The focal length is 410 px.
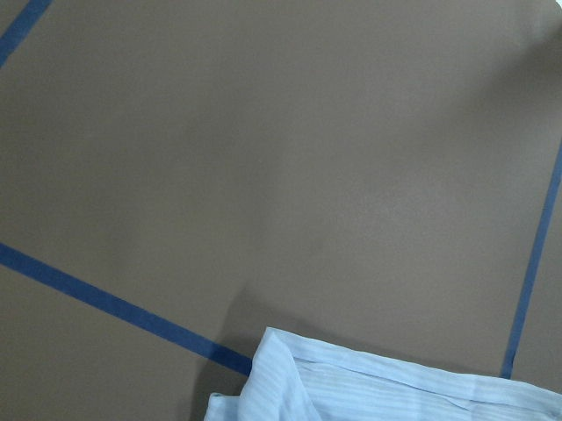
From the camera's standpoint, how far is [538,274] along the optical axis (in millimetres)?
330

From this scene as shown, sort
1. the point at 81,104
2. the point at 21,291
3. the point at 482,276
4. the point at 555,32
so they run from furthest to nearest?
the point at 555,32
the point at 482,276
the point at 81,104
the point at 21,291

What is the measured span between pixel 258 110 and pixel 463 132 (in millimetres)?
171

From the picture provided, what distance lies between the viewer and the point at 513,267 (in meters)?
0.324

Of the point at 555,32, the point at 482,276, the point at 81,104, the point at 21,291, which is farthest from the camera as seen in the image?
the point at 555,32

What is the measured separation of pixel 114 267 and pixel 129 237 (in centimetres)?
1.9

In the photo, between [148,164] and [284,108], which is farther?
[284,108]

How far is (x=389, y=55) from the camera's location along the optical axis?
1.058 feet

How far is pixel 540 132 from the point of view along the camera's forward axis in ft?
1.172

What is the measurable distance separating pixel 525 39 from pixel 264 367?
0.367 metres

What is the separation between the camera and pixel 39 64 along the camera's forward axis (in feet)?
0.784

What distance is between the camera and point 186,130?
262 millimetres

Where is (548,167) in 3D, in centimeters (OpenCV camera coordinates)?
(23.1, -3.9, 35.3)

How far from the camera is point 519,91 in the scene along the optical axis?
35.8 cm

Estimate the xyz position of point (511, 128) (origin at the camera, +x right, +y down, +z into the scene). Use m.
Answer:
(0.196, -0.072, 0.348)

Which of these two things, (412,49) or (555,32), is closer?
(412,49)

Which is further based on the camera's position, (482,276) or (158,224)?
(482,276)

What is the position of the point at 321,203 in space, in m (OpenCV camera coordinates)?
(0.028, -0.006, 0.283)

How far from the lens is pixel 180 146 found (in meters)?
0.259

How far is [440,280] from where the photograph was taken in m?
0.301

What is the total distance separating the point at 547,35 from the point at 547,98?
0.214ft

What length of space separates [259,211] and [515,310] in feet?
0.709

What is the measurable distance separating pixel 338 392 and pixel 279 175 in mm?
140
